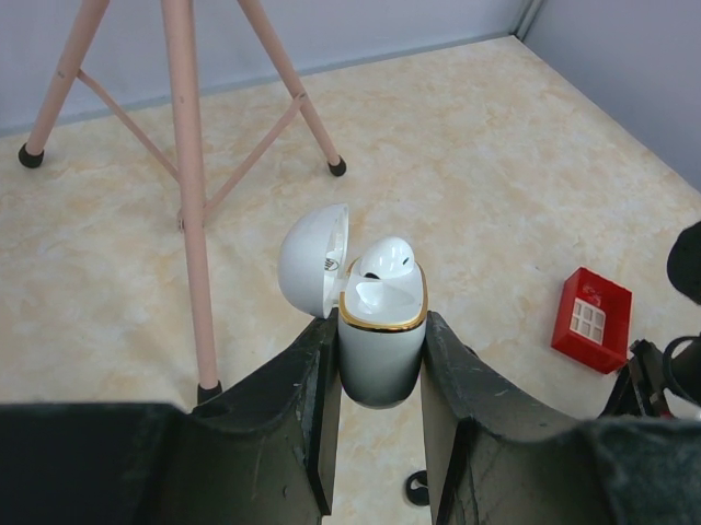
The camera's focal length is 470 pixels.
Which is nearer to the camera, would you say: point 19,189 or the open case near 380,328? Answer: the open case near 380,328
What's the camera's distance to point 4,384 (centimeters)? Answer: about 37.0 cm
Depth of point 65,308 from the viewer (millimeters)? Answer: about 412 mm
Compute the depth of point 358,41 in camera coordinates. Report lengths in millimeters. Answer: about 720 mm
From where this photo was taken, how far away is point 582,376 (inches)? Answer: about 18.4 in
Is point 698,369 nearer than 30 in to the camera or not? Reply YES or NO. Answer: YES
